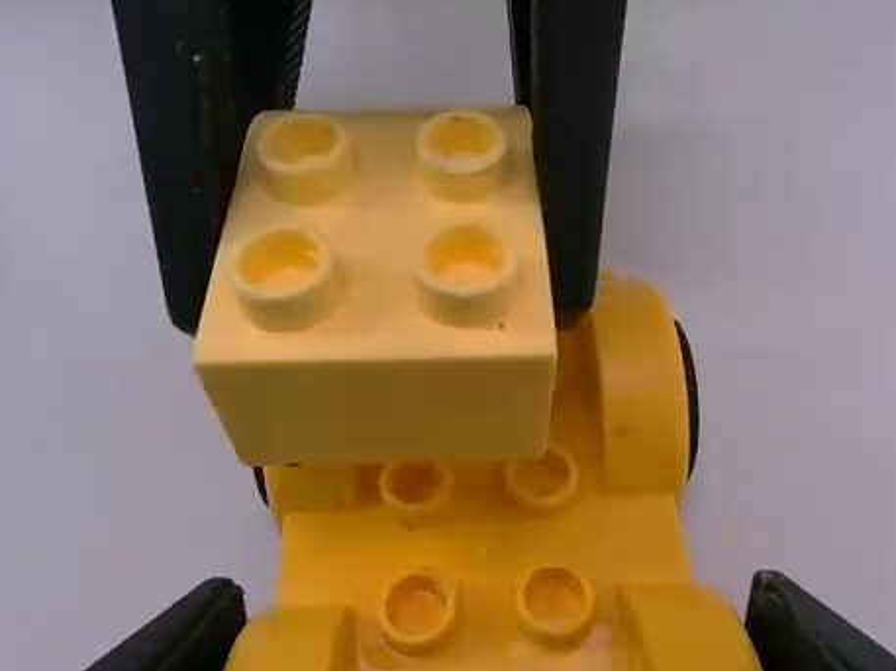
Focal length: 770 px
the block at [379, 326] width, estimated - 3.3 cm.
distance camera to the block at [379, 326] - 7.3 cm.
